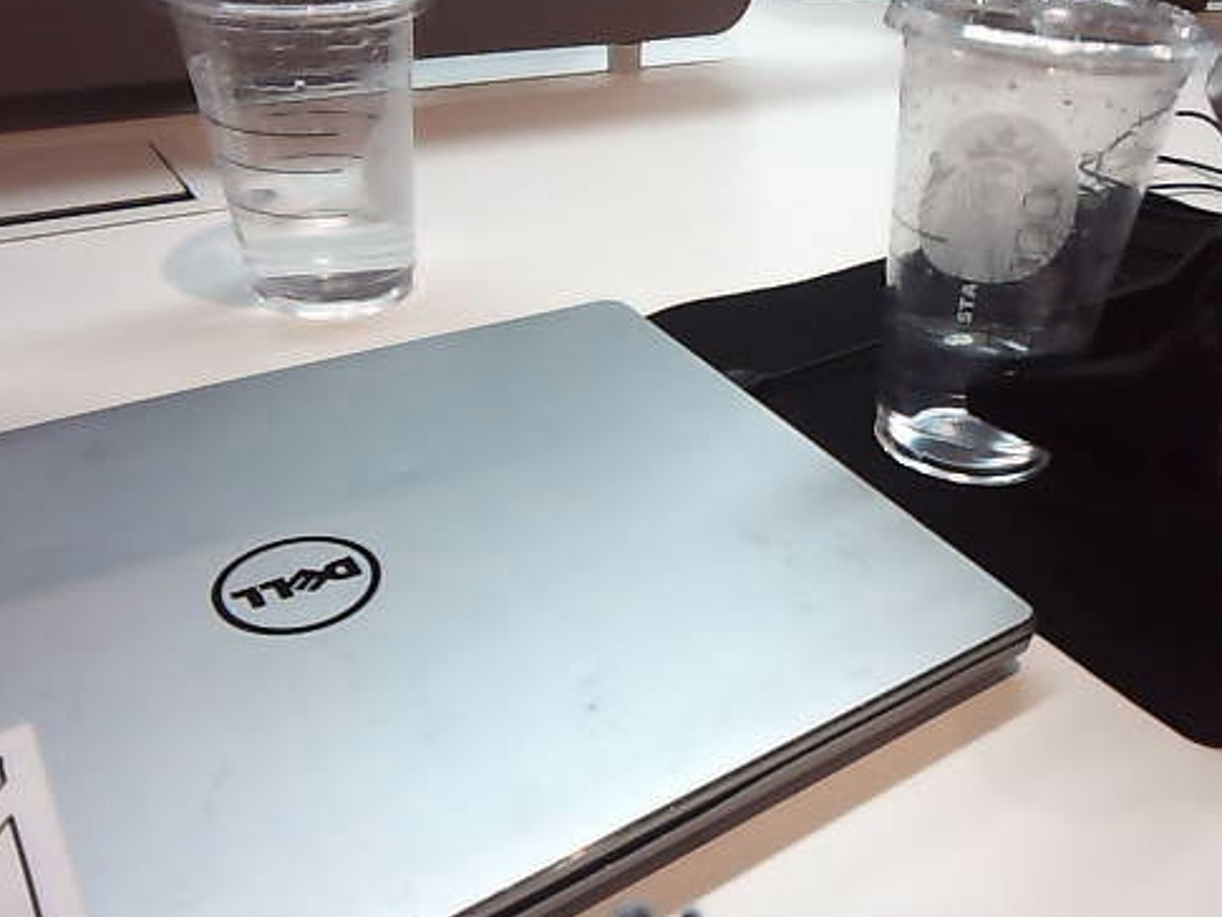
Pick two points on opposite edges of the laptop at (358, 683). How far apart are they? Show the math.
Physical size ≈ 22.5 cm
Endpoints: (49, 784), (895, 508)
Apparent size = √((895 − 49)² + (784 − 508)²) = 890 px
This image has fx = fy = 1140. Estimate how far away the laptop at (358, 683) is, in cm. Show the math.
Depth = focal length × physical size ÷ apparent size = 1140 × 22.5 ÷ 890 = 28.8 cm
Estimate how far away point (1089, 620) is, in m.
0.339
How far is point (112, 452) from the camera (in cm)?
34.2
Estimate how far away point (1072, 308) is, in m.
0.349
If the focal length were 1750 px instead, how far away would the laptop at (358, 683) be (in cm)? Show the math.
Depth = focal length × physical size ÷ apparent size = 1750 × 22.5 ÷ 890 = 44.2 cm
